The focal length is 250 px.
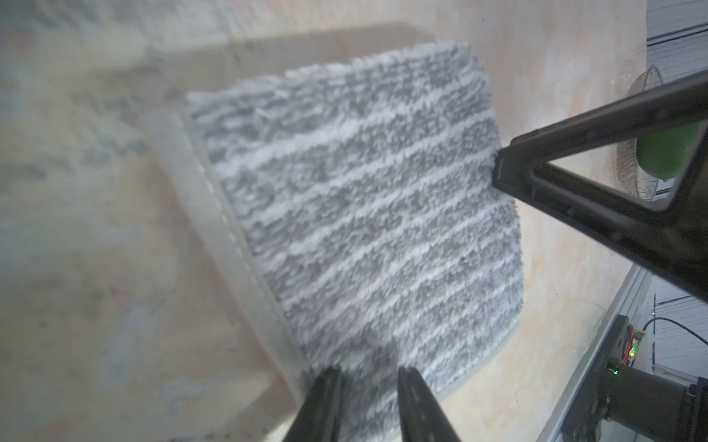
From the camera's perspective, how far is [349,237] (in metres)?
0.08

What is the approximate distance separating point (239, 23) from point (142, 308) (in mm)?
80

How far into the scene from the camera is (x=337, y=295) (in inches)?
3.33

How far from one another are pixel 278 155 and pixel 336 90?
25mm

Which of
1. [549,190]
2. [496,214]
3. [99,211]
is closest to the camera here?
[99,211]

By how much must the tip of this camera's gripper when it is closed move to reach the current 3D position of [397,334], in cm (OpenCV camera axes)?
(1.6, -1.0, 0.4)

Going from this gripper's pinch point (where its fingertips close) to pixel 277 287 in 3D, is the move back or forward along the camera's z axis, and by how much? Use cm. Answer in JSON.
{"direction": "back", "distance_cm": 1.9}

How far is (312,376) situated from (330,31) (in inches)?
4.37

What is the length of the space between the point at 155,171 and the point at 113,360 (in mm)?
48

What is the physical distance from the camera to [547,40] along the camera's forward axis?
17.9 centimetres

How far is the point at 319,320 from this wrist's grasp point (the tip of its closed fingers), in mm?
28

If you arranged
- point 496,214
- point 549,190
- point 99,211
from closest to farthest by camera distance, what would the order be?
point 99,211
point 549,190
point 496,214

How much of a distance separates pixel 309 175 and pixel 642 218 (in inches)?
4.76

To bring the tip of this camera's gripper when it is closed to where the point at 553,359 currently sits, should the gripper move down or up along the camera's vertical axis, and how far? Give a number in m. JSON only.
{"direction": "down", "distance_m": 0.068}

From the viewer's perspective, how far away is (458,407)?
0.15 metres

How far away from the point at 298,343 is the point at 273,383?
0.072 feet

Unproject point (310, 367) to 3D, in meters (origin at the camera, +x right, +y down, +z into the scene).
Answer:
(-0.016, 0.044, 0.084)

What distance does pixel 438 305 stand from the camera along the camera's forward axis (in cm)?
10.7

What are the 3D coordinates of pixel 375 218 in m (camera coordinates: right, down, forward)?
(0.006, -0.003, 0.086)

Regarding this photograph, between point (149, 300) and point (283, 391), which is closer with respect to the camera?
point (149, 300)

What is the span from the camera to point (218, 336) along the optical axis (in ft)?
0.26

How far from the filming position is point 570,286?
0.802 feet

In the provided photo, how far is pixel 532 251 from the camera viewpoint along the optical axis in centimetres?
19.4

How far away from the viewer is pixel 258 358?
0.280 ft

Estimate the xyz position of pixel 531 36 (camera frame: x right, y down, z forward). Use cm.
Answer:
(11.6, -12.0, 16.5)

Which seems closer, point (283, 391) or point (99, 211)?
point (99, 211)
